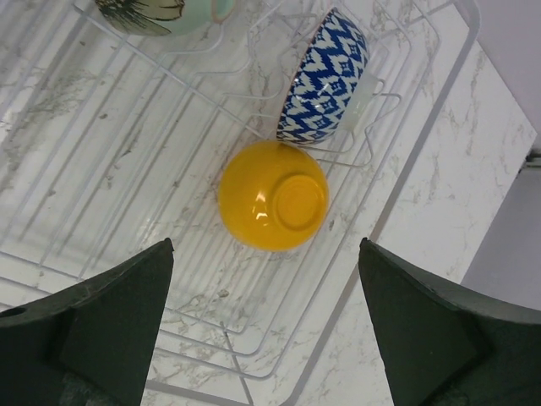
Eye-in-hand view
**how much further forward from the gripper tips to the blue-and-white bowl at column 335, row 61
In metres, please. Answer in JSON.**
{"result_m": 0.148}

**how much further forward from the gripper tips to the dish rack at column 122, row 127
In metres, please. Answer in JSON.**
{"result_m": 0.161}

**Can you confirm the jaws are lined up with the blue-and-white bowl to within 0.025m? Answer in JSON.**
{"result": false}

**how far left-right is the dish rack relative to the hand
In metres, please. Answer in JSON. Use signs: + is right.**
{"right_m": -0.127}

